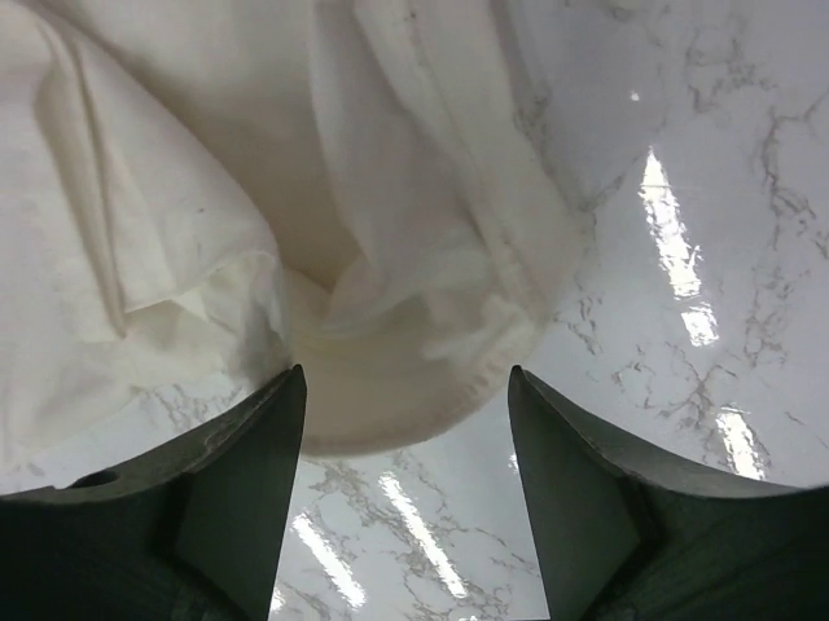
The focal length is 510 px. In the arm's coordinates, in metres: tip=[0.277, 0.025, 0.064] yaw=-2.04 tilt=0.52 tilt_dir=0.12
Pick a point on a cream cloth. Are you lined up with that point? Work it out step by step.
Cream cloth: at (176, 130)
Spot straight below the gripper: (439, 324)
Offset right in the image ≈ -0.085 m
Offset up in the image ≈ 0.067 m
Image right, in the arm's axes = (cos(yaw), sin(yaw)) = (cos(-2.04), sin(-2.04)) = (-0.452, -0.892)
Image up, in the arm's axes = (-sin(yaw), cos(yaw)) = (0.892, -0.452)
Move = offset right × image right + offset up × image up = -0.085 × (-0.452, -0.892) + 0.067 × (0.892, -0.452) = (0.098, 0.046) m
Target = tip + move = (0.277, 0.025) + (0.098, 0.046) = (0.375, 0.071) m
Length of the move = √(0.098² + 0.046²) = 0.108 m
Lined up (within 0.02 m)? 0.108 ≥ 0.02, so no
